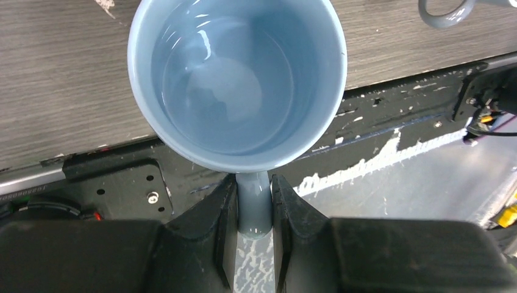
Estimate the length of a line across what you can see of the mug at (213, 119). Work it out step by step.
Actual size ≈ 7.4 cm
Edges: (146, 119), (331, 119)
Apparent size = 331 − 146 = 185 px
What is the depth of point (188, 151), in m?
0.101
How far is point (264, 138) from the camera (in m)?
0.141
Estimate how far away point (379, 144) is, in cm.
35.5
